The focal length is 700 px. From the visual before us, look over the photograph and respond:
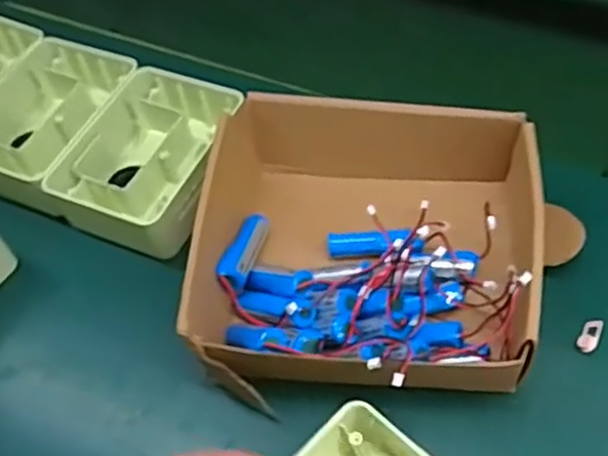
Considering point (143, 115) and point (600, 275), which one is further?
point (143, 115)

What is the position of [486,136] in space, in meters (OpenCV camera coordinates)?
(0.131, -0.065, 0.497)

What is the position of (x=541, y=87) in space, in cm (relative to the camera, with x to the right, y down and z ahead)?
(43.0, -25.3, 124.4)

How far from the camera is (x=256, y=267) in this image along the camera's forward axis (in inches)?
20.02

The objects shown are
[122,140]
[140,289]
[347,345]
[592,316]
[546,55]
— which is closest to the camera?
[347,345]

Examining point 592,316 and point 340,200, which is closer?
point 592,316

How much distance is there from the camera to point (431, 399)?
17.55 inches

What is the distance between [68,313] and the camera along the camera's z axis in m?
0.539

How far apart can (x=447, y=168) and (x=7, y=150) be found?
14.06 inches

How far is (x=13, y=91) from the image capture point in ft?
2.083

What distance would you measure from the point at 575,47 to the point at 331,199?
2.611 ft

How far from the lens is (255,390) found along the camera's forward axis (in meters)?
0.449

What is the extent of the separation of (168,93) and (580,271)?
0.370 m

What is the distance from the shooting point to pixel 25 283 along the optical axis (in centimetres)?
56.6

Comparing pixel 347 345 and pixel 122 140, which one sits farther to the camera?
pixel 122 140

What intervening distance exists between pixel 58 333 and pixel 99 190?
115 mm

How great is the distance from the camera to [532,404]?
0.443 m

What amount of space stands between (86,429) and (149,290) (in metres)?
0.109

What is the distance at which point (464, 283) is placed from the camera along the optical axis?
0.475m

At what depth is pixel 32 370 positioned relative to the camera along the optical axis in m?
0.508

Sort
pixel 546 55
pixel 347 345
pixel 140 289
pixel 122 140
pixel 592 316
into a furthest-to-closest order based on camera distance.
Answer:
pixel 546 55, pixel 122 140, pixel 140 289, pixel 592 316, pixel 347 345

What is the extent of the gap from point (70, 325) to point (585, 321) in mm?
371

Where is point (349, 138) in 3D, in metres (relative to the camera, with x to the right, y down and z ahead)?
(0.035, -0.068, 0.536)
